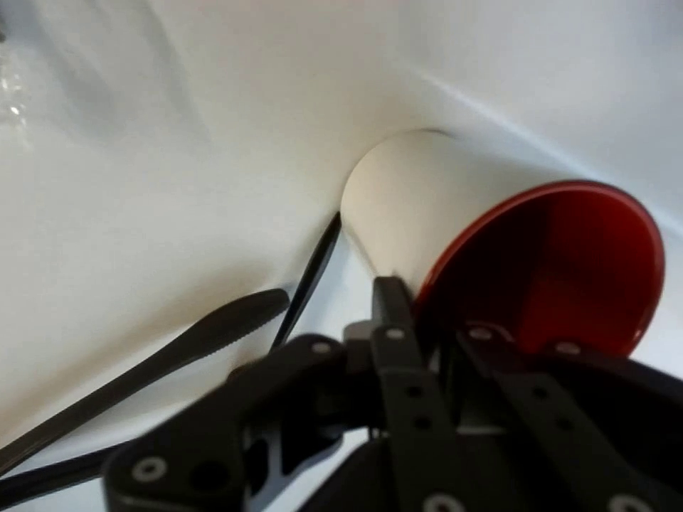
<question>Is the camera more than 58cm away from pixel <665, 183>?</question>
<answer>nope</answer>
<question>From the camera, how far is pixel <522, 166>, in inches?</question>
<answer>6.5in</answer>
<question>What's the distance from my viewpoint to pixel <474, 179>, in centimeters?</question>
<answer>16.3cm</answer>
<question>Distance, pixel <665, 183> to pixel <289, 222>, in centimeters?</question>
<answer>22.6cm</answer>
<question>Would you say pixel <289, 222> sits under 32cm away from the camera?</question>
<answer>yep</answer>
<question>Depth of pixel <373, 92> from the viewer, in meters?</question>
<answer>0.226m</answer>
